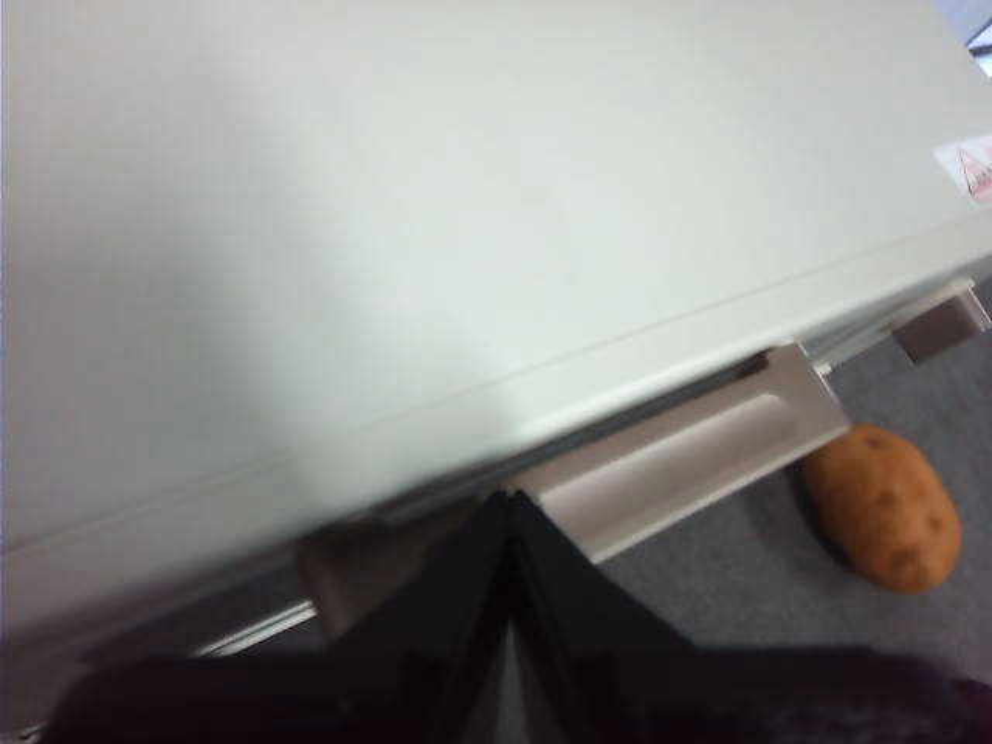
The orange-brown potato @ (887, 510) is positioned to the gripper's right.
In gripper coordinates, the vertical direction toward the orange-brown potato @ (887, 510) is down.
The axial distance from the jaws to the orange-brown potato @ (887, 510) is 20.8 centimeters.
